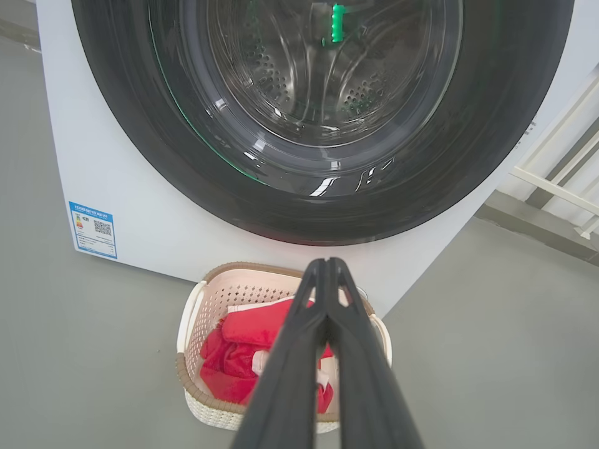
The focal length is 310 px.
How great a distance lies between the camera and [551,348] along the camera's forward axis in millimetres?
806

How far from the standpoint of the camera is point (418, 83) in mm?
338

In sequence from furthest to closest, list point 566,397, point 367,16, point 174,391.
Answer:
point 566,397 → point 174,391 → point 367,16

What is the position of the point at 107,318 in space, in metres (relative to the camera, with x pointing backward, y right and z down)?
(-0.484, -0.290, 0.142)

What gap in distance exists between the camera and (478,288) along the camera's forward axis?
88.8cm

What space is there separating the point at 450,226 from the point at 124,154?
0.444m

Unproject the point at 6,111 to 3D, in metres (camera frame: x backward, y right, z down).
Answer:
(-0.702, -0.663, -0.255)

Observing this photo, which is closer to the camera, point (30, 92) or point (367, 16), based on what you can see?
point (367, 16)

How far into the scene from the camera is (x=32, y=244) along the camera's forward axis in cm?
52.3

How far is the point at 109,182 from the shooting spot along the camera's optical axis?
0.429 metres

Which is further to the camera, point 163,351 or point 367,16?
point 163,351

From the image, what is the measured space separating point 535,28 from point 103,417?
640 mm

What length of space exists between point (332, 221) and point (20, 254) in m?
0.498

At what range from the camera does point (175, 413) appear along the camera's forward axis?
42.8 centimetres

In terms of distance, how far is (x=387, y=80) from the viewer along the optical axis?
0.354m

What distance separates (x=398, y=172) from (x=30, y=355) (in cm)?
53.5

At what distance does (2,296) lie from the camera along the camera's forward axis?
452 mm
